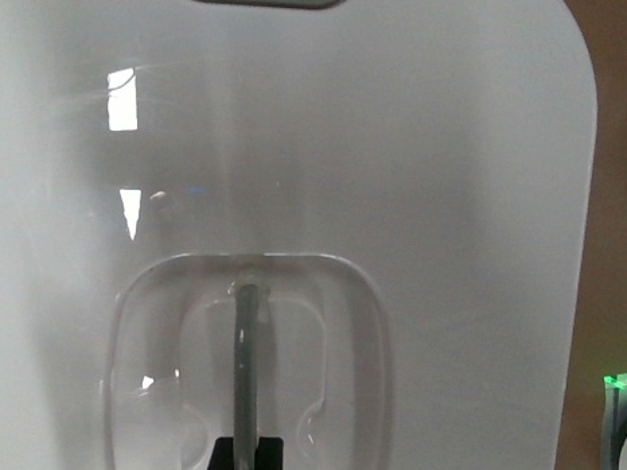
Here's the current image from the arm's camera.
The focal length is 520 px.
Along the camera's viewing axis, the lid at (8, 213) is 7.8 inches out.
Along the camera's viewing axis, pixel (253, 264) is 8.9 inches out.
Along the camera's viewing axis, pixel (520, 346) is 10.1 inches out.
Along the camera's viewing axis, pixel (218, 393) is 8.5 inches out.
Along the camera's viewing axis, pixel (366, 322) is 9.5 inches out.
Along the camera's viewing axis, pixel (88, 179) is 8.1 inches out.
